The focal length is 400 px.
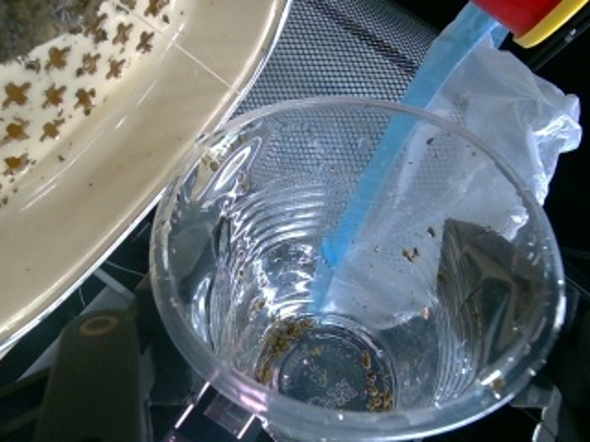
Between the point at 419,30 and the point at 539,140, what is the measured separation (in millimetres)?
108

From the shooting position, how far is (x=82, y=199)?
0.121m

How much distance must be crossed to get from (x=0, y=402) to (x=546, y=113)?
0.245 m

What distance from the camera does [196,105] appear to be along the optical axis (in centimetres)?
13.5

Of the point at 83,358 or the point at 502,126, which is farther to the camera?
the point at 502,126

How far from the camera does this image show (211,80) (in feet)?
0.440

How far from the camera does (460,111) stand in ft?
0.742

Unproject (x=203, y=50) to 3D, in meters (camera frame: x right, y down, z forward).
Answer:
(-0.030, -0.055, 0.130)

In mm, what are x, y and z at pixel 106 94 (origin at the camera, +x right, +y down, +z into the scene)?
(-56, -37, 118)

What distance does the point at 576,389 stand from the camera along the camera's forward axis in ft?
0.215

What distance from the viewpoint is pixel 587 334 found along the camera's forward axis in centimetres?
6.4

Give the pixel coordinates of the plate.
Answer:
[47,212]

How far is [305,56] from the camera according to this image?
0.254 metres

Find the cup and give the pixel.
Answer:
(351,277)

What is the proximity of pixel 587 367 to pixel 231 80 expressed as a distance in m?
0.123

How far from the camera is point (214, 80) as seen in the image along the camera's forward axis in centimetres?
13.4

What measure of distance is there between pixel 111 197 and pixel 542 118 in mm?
210

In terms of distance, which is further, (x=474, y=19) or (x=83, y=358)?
(x=474, y=19)

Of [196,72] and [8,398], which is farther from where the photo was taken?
[196,72]
